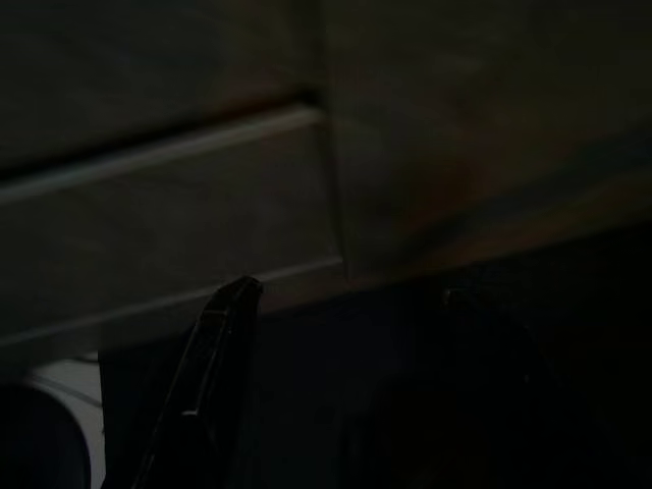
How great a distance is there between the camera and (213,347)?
0.077 metres

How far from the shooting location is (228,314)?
8.6cm

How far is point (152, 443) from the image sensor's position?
0.205 ft
